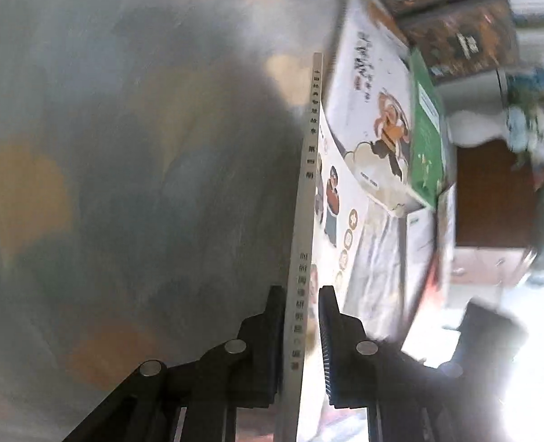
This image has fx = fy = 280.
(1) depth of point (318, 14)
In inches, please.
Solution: It's roughly 7.9 inches from the lens.
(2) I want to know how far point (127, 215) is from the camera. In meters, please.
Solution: Somewhere near 0.115 meters.
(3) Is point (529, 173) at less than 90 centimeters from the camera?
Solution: Yes
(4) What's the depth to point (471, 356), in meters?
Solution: I'd estimate 0.167 meters.
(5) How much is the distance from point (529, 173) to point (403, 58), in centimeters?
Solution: Just about 50.6 centimeters.
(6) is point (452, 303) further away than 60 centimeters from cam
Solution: Yes
